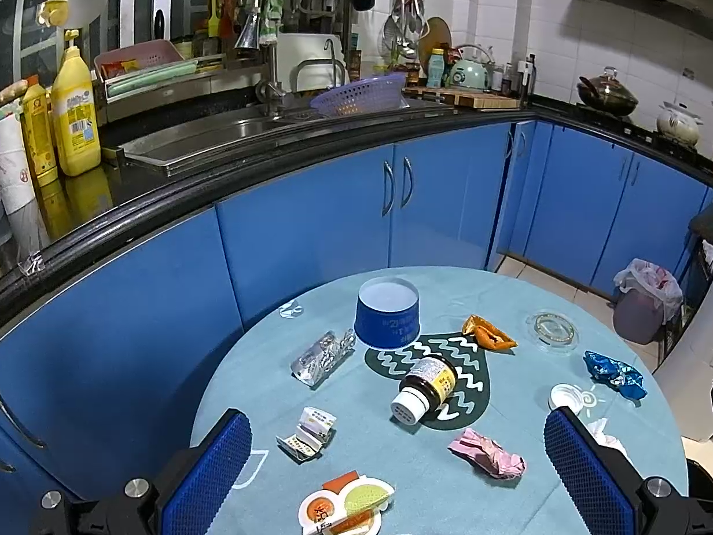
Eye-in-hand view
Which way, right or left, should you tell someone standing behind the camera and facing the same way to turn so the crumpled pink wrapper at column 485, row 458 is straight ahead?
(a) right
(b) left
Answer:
a
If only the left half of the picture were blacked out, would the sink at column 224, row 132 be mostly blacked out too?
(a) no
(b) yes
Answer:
b
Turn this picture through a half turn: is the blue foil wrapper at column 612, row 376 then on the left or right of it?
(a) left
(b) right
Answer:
a
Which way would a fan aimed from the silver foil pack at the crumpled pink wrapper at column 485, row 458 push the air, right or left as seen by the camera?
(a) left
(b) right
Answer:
b
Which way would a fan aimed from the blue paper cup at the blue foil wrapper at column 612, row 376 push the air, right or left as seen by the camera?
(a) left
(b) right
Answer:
b
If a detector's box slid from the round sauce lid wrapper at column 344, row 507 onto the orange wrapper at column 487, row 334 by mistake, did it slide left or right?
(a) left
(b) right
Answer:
b
